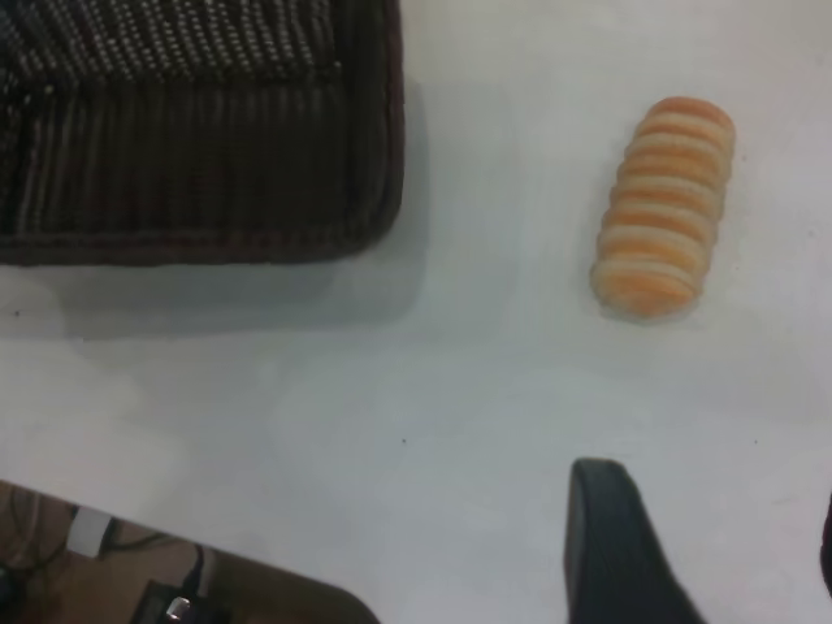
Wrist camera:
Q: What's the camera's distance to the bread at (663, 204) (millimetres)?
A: 455 mm
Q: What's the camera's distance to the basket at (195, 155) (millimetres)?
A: 537 mm
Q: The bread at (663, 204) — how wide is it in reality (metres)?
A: 0.064 m
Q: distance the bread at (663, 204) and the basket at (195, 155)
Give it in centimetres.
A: 30.5 cm
